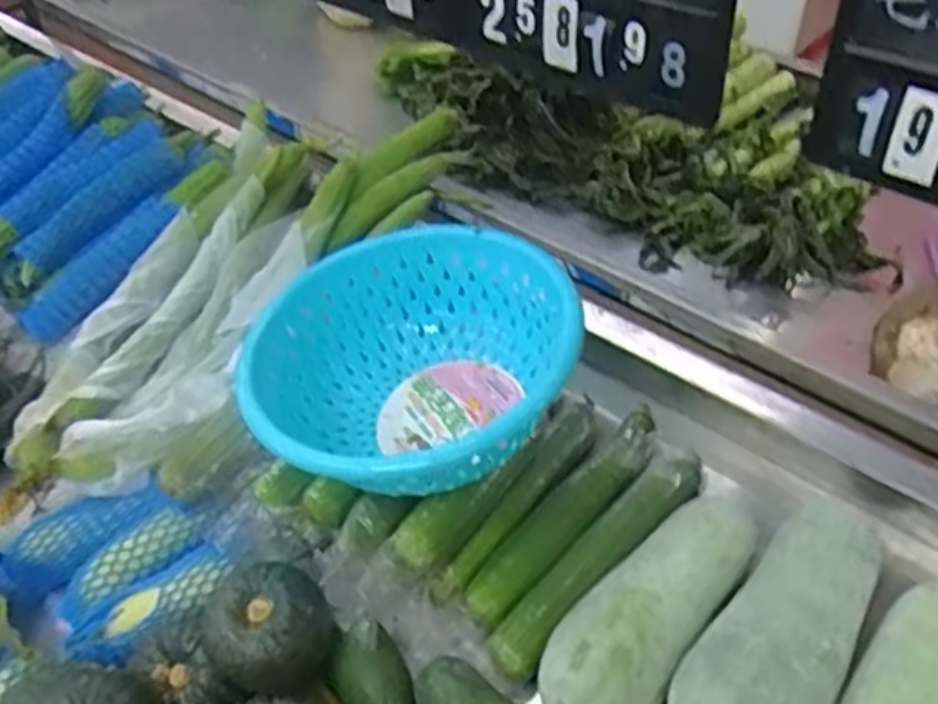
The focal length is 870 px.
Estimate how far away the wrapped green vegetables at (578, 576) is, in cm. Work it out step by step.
Opposite edges: (693, 455), (499, 669)
Actual size ≈ 27.1 cm
Size in pixels = √((693 - 499)² + (669 - 455)²) = 289 px
Distance from the camera = focal length · actual size / size in pixels = 870 · 27.1 / 289 = 81.6 cm
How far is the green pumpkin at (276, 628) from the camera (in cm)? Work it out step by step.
Opposite edges: (201, 628), (336, 628)
Actual size ≈ 11.3 cm
Size in pixels = 336 - 201 = 135 px
Distance from the camera = focal length · actual size / size in pixels = 870 · 11.3 / 135 = 72.8 cm
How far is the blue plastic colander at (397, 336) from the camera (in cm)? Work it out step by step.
Opposite edges: (232, 361), (578, 361)
Actual size ≈ 33.6 cm
Size in pixels = 578 - 232 = 346 px
Distance from the camera = focal length · actual size / size in pixels = 870 · 33.6 / 346 = 84.5 cm
